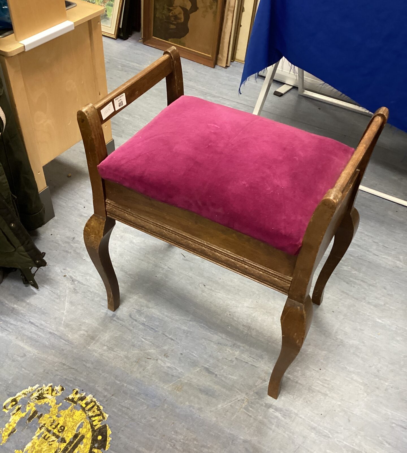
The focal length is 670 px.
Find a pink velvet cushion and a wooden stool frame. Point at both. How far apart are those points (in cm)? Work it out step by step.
Pink velvet cushion: at (231, 168), depth ≈ 138.8 cm
Wooden stool frame: at (216, 234), depth ≈ 140.5 cm
Offset in the image plane ≈ 14.1 cm
Depth offset = 140.5 - 138.8 = 1.7 cm
Distance = √(offset in the image plane² + depth offset²) = √(14.1² + 1.7²) = 14.2 cm
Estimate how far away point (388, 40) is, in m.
1.803
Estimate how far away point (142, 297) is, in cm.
182.9
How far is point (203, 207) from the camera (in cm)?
136.0
